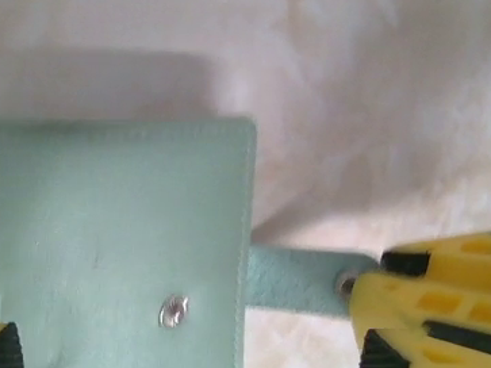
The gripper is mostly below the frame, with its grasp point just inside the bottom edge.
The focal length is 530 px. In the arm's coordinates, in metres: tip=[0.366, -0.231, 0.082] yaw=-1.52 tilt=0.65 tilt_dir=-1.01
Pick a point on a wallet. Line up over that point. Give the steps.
Wallet: at (107, 229)
Going straight down, the gripper lands at: (88, 272)
Offset right in the picture ≈ 0.006 m
Offset up in the picture ≈ 0.011 m
Picture right, in the arm's axes = (cos(yaw), sin(yaw)) = (cos(-1.52), sin(-1.52)) = (0.051, -0.999)
Picture up, in the arm's axes = (-sin(yaw), cos(yaw)) = (0.999, 0.051)
Move = offset right × picture right + offset up × picture up = 0.006 × (0.051, -0.999) + 0.011 × (0.999, 0.051) = (0.011, -0.005) m
Target = tip + move = (0.366, -0.231) + (0.011, -0.005) = (0.377, -0.236) m
Length of the move = √(0.011² + (-0.005)²) = 0.012 m
Lined up to begin with (within 0.02 m)? 0.012 < 0.02, so yes
